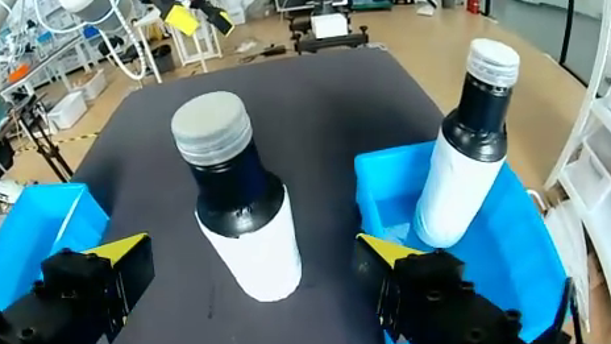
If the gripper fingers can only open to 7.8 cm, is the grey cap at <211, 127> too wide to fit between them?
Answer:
no
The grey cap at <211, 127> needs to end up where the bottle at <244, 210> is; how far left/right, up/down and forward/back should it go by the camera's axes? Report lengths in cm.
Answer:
right: 1.3; down: 4.6; forward: 2.8
